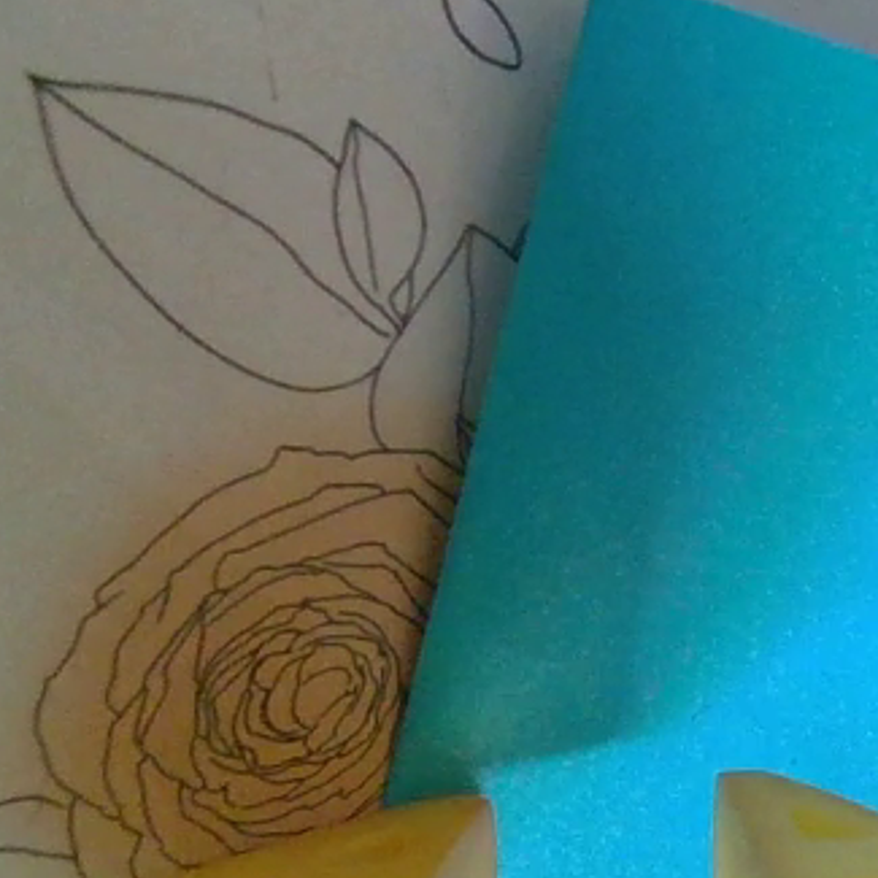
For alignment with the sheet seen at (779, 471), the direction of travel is right.
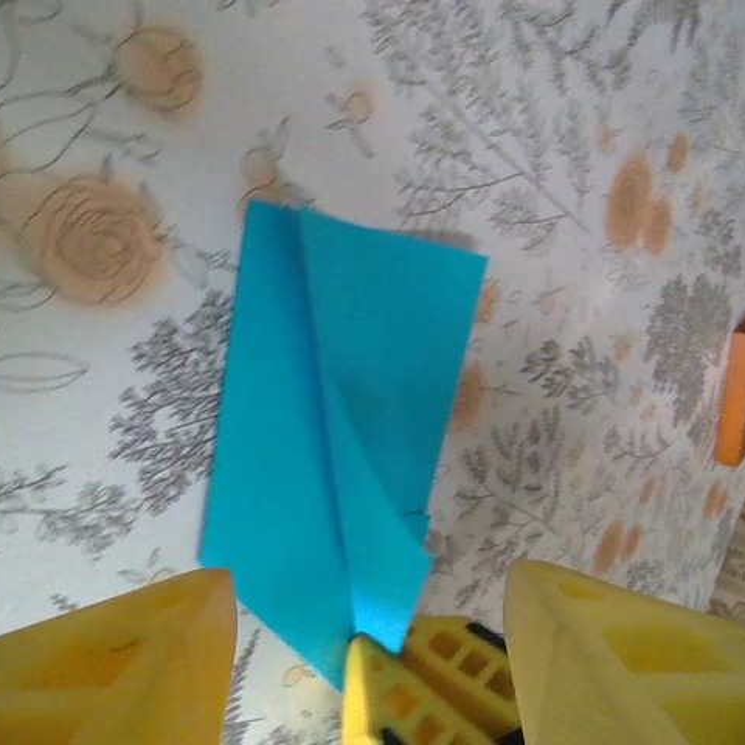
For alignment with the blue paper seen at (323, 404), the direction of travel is left.
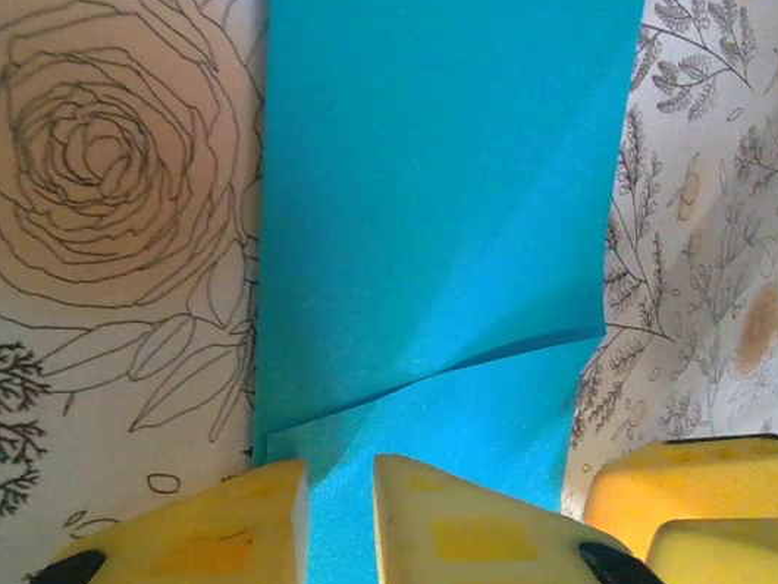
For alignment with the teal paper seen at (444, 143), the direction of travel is right.
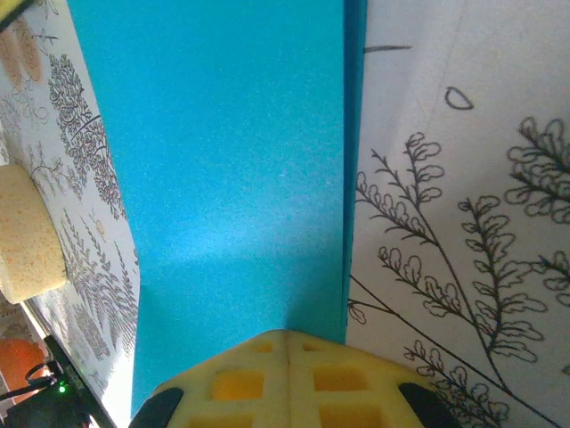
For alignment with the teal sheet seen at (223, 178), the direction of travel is left.
